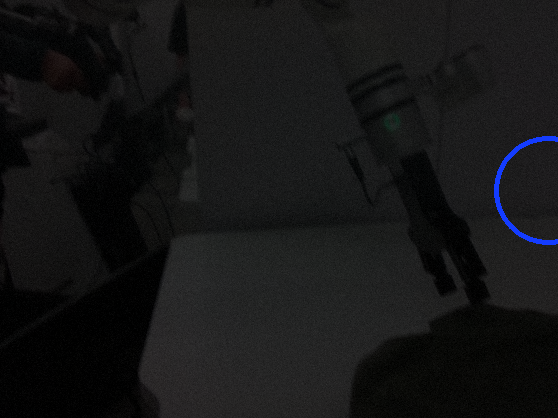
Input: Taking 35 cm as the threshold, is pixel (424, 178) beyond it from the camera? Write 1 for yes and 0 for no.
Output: 1
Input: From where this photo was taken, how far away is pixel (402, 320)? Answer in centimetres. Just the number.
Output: 56.4
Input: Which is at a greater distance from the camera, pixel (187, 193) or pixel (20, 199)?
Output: pixel (20, 199)
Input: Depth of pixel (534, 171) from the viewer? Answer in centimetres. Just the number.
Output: 89.6
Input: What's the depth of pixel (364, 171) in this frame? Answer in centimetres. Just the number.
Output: 87.1
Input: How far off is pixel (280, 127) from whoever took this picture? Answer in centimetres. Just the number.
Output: 83.5
